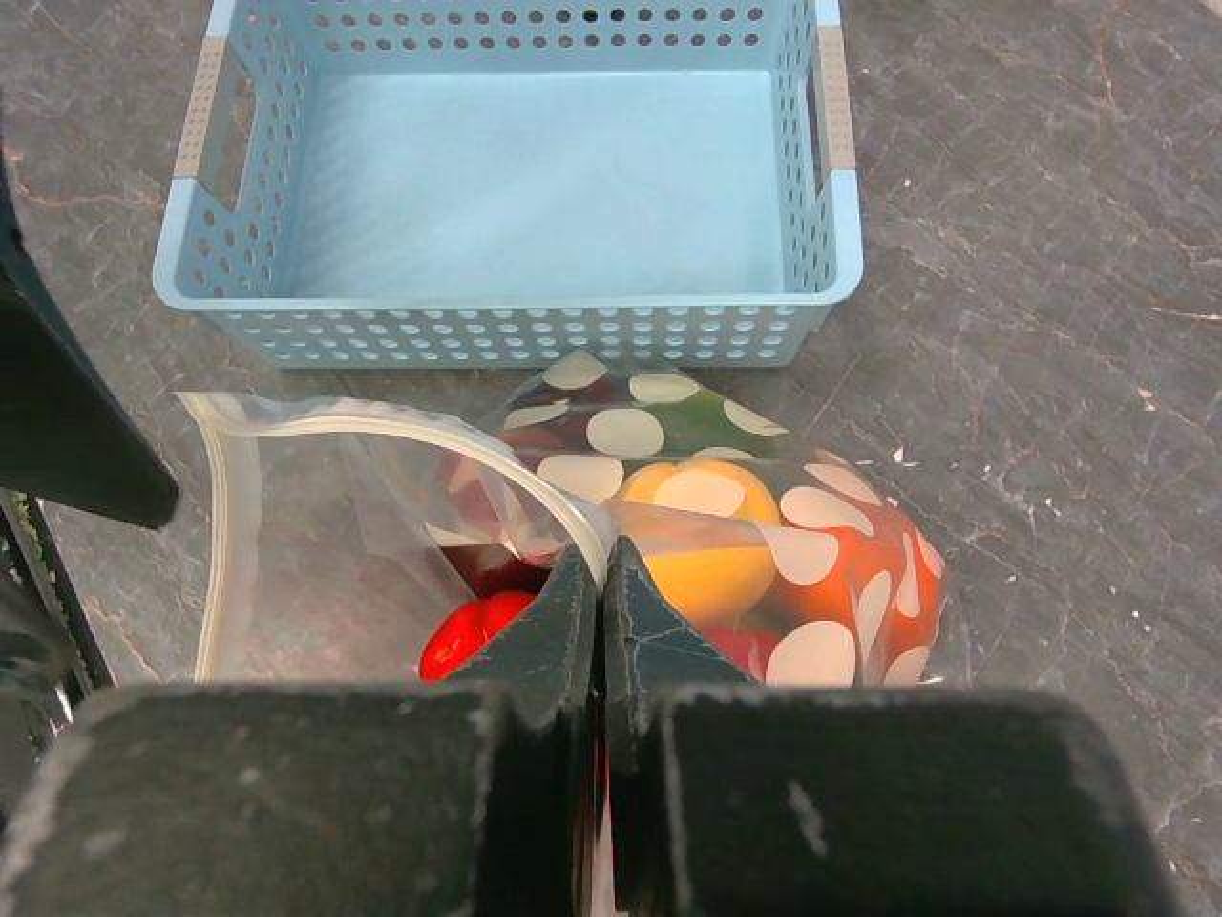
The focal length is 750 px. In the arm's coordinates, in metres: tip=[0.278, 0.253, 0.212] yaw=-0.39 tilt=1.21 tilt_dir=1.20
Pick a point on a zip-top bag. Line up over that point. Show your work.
Zip-top bag: at (631, 430)
Going straight down, the gripper lands at: (601, 545)
Offset right in the picture ≈ 0.005 m
Offset up in the picture ≈ 0.066 m
Picture right, in the arm's axes = (cos(yaw), sin(yaw)) = (cos(-0.39), sin(-0.39)) = (0.925, -0.380)
Picture up, in the arm's axes = (-sin(yaw), cos(yaw)) = (0.380, 0.925)
Move = offset right * picture right + offset up * picture up = 0.005 * (0.925, -0.380) + 0.066 * (0.380, 0.925) = (0.030, 0.059) m
Target = tip + move = (0.278, 0.253) + (0.030, 0.059) = (0.308, 0.312) m
Length of the move = sqrt(0.030^2 + 0.059^2) = 0.066 m
Lined up already (within 0.02 m)? 0.066 >= 0.02, so no
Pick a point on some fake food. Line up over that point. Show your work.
Fake food: at (697, 545)
Going straight down, the gripper lands at: (601, 545)
Offset right in the picture ≈ 0.025 m
Offset up in the picture ≈ 0.013 m
Picture right, in the arm's axes = (cos(yaw), sin(yaw)) = (cos(-0.39), sin(-0.39)) = (0.925, -0.380)
Picture up, in the arm's axes = (-sin(yaw), cos(yaw)) = (0.380, 0.925)
Move = offset right * picture right + offset up * picture up = 0.025 * (0.925, -0.380) + 0.013 * (0.380, 0.925) = (0.028, 0.003) m
Target = tip + move = (0.278, 0.253) + (0.028, 0.003) = (0.306, 0.256) m
Length of the move = sqrt(0.028^2 + 0.003^2) = 0.028 m
Lined up already (within 0.02 m)? 0.028 >= 0.02, so no
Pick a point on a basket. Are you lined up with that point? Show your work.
Basket: at (516, 325)
Going straight down, the gripper lands at: (601, 545)
Offset right in the picture ≈ -0.045 m
Offset up in the picture ≈ 0.132 m
Picture right, in the arm's axes = (cos(yaw), sin(yaw)) = (cos(-0.39), sin(-0.39)) = (0.925, -0.380)
Picture up, in the arm's axes = (-sin(yaw), cos(yaw)) = (0.380, 0.925)
Move = offset right * picture right + offset up * picture up = -0.045 * (0.925, -0.380) + 0.132 * (0.380, 0.925) = (0.009, 0.139) m
Target = tip + move = (0.278, 0.253) + (0.009, 0.139) = (0.287, 0.392) m
Length of the move = sqrt(0.009^2 + 0.139^2) = 0.139 m
Lined up (within 0.02 m)? 0.139 >= 0.02, so no
